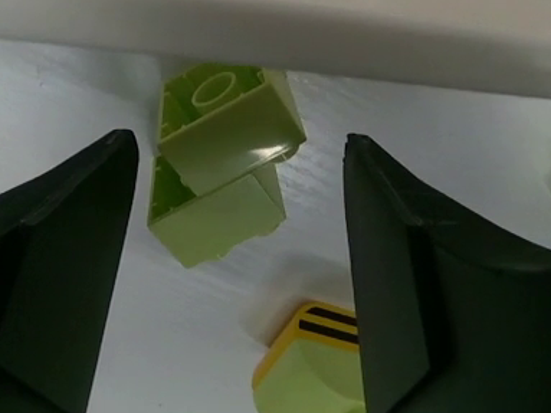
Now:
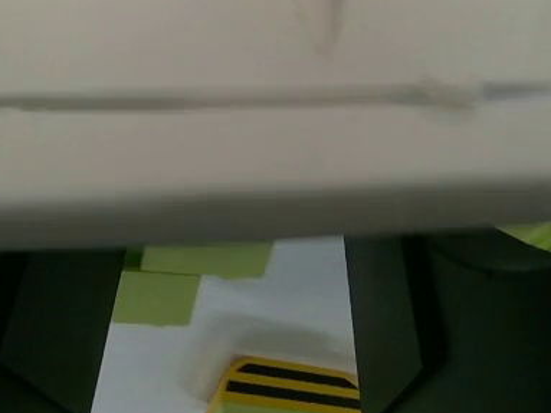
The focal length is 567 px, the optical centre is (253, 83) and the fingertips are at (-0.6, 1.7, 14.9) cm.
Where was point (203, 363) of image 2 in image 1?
[270, 304]
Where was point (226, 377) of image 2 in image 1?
[296, 318]
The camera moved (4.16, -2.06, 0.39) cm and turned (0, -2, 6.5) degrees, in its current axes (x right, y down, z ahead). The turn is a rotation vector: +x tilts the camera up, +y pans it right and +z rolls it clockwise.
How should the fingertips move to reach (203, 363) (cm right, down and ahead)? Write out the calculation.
Same point in image 1: (270, 304)
Lens distortion: small
Without the rotation = (270, 304) rotated by (0, 2, -6.5) degrees = (315, 300)
Parallax in x = 315 - 203 = 112 px
Pixels from centre = 315 - 253 = 62 px
Depth = (focal length * move right - pixels from centre * move ahead) / parallax = (567 * 4.16 - 62 * 0.39) / 112 = (2358.72 - 24.18) / 112 = 2334.54 / 112 = 20.8 cm
Right of the camera = (x - centre x) * depth / focal length = (203 - 253) * 20.8 / 567 = -1.8 cm
Down from the camera = (y - centre y) * depth / focal length = (363 - 83) * 20.8 / 567 = 10.3 cm
From the fingertips = (right, down, depth) - fingertips = (-1.8, 10.3, 20.8) - (-0.6, 1.7, 14.9) = (-1.2, 8.6, 5.9) cm
Between the fingers? no
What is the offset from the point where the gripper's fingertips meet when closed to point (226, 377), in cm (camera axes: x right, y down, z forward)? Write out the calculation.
Same point in image 1: (296, 318)
Lens distortion: small
Without the rotation = (296, 318) rotated by (0, 2, -6.5) degrees = (342, 311)
Parallax in x = 342 - 226 = 116 px
Pixels from centre = 342 - 253 = 89 px
Depth = (focal length * move right - pixels from centre * move ahead) / parallax = (567 * 4.16 - 89 * 0.39) / 116 = (2358.72 - 34.71) / 116 = 2324.01 / 116 = 20.0 cm
Right of the camera = (x - centre x) * depth / focal length = (226 - 253) * 20.0 / 567 = -1.0 cm
Down from the camera = (y - centre y) * depth / focal length = (377 - 83) * 20.0 / 567 = 10.4 cm
From the fingertips = (right, down, depth) - fingertips = (-1.0, 10.4, 20.0) - (-0.6, 1.7, 14.9) = (-0.4, 8.7, 5.1) cm
Between the fingers? no
